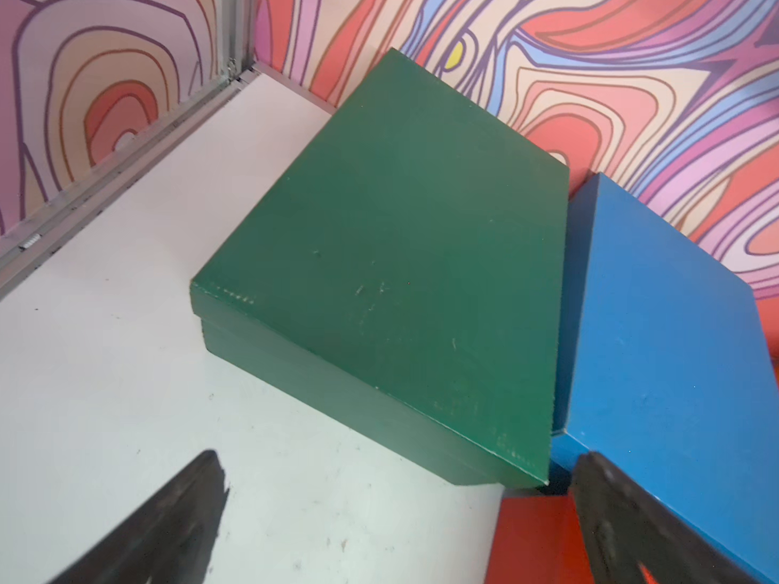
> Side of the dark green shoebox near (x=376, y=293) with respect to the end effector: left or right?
Compared with the jaws, the dark green shoebox near (x=376, y=293) is off to the left.
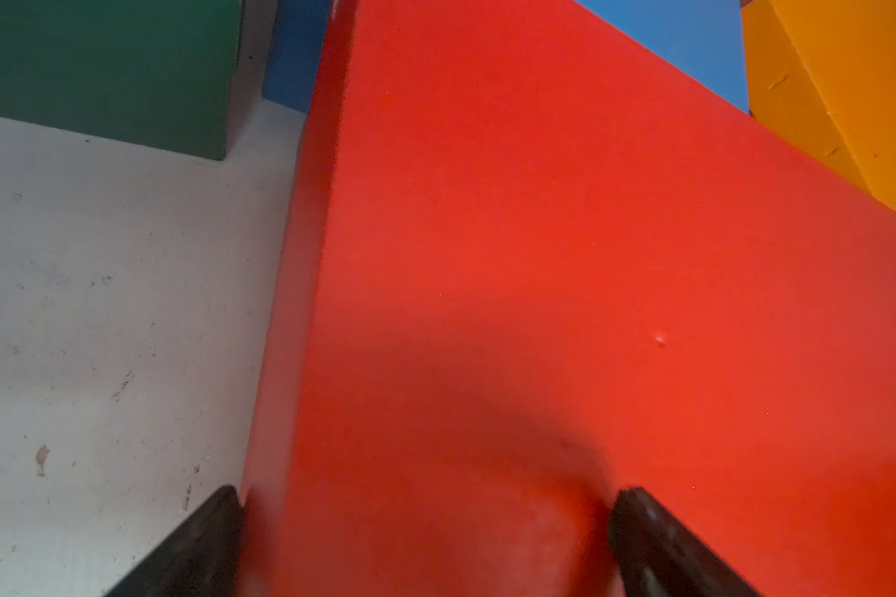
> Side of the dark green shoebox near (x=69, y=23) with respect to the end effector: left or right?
Compared with the jaws, the dark green shoebox near (x=69, y=23) is off to the left.
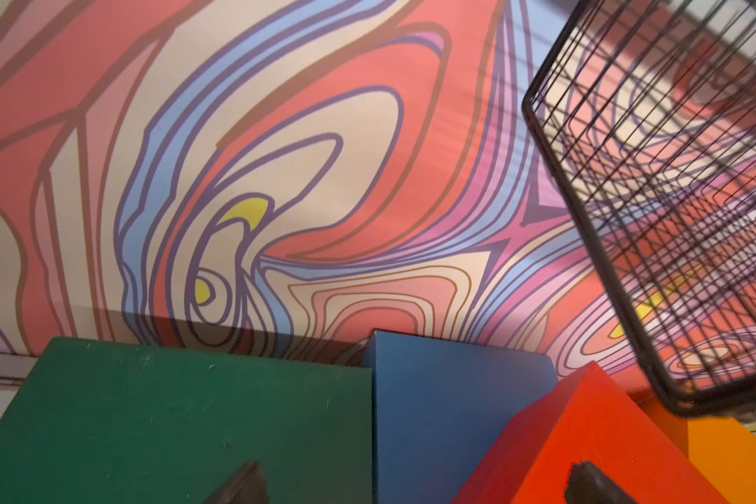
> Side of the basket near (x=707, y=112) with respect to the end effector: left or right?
Compared with the jaws, the basket near (x=707, y=112) is off to the right.
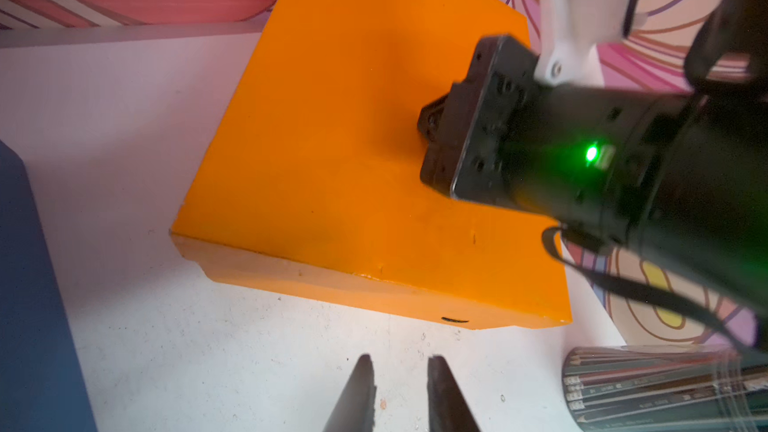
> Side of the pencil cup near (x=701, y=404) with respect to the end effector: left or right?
Compared with the jaws, the pencil cup near (x=701, y=404) is off to the right.
